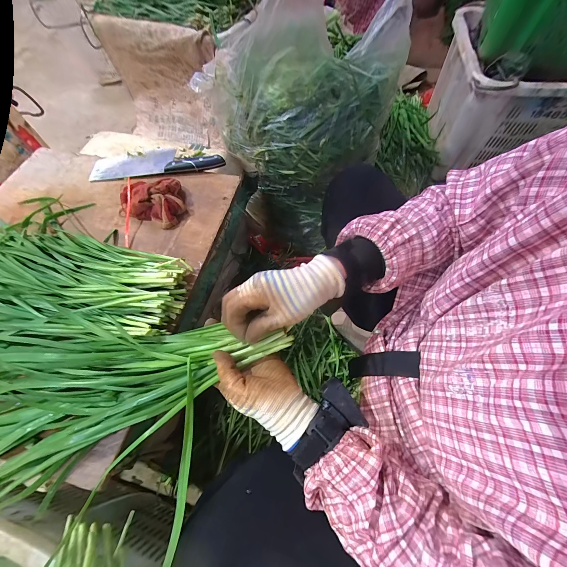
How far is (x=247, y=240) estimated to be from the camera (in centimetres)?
85.8

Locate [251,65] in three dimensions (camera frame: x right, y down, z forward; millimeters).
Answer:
(-66, -450, 520)

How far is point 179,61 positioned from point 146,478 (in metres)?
1.40

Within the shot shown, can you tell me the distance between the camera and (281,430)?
28.2 cm

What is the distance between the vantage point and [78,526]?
10.84 inches

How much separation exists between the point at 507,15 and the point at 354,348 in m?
0.89

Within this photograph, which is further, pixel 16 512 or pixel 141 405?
pixel 16 512

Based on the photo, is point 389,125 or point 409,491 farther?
point 389,125

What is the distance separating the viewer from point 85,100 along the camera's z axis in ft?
4.63

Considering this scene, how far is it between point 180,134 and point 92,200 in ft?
2.75

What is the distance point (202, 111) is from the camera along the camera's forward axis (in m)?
1.10

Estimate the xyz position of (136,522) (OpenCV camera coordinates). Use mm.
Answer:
(-252, 411, 433)

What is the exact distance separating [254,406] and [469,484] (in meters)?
0.20

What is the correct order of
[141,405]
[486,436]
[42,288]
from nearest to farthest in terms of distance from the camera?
[486,436], [141,405], [42,288]

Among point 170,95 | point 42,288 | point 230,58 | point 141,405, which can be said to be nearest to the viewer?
point 141,405

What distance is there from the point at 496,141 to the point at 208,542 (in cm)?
118.7

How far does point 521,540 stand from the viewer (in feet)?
0.49

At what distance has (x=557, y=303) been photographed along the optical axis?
176 mm

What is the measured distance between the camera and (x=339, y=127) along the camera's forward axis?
59.2 cm

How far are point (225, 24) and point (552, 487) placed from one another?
1.40m

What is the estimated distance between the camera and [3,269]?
1.238 feet

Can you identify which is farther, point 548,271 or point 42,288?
point 42,288

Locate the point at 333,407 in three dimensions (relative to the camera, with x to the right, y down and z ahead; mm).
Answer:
(62, 155, 314)
